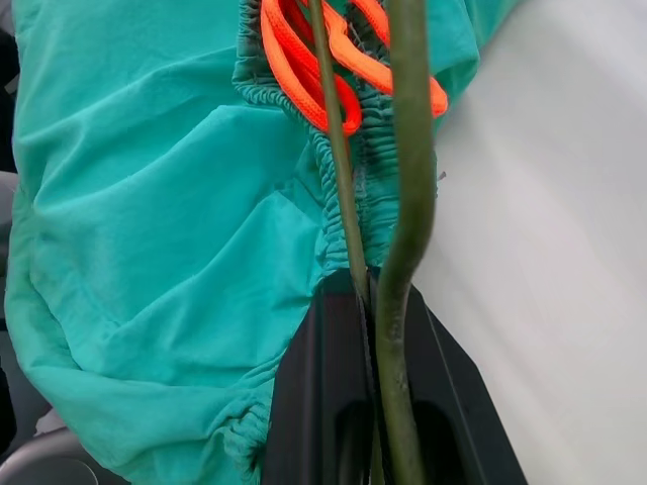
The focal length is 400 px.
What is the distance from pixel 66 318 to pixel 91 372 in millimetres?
26

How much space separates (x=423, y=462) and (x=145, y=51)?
0.18 m

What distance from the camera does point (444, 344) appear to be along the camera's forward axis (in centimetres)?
6.8

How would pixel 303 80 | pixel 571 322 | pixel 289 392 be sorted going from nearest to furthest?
pixel 289 392 → pixel 303 80 → pixel 571 322

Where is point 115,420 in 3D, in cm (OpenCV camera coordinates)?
(-5.7, 4.9, 11.0)

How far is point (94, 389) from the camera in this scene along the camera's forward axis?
11.4 centimetres

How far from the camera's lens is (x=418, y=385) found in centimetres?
6.1

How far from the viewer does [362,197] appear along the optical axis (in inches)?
4.39

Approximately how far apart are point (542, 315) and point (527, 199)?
51 millimetres

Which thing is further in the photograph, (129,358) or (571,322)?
(571,322)

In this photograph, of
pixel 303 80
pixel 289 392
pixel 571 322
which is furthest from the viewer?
pixel 571 322

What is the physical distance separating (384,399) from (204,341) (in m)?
0.07

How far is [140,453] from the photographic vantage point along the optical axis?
109mm

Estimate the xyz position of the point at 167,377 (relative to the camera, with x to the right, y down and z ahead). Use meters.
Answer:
(-0.044, 0.038, 0.114)

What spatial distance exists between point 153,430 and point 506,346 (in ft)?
0.43

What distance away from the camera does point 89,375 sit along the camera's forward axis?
118 millimetres

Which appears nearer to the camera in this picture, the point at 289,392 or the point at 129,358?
the point at 289,392

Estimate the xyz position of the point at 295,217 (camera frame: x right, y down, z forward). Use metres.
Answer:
(-0.008, -0.008, 0.129)

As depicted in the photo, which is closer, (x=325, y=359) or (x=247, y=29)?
(x=325, y=359)

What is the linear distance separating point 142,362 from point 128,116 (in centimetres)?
9.7

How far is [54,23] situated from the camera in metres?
0.17

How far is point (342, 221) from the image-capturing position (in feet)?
0.31

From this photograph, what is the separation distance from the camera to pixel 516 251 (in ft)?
0.56
